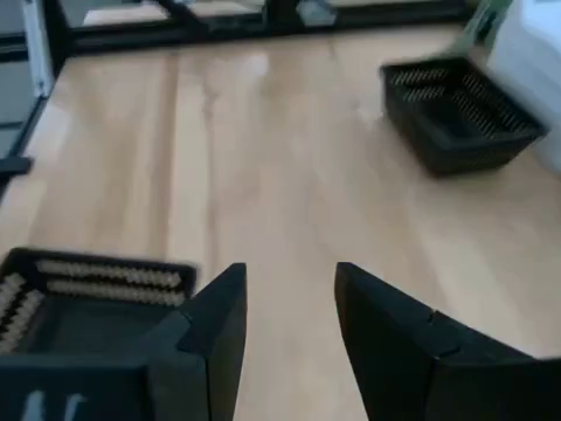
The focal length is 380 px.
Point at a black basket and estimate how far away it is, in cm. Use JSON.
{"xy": [466, 128], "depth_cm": 43.4}
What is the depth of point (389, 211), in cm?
36.3
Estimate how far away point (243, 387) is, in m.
0.266
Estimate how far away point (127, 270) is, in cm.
28.1
